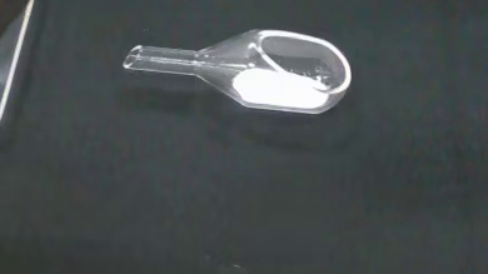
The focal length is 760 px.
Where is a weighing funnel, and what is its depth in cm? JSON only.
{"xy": [275, 70], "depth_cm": 35.8}
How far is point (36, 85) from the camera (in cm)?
37.6
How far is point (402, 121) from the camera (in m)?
0.358
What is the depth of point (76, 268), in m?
0.323
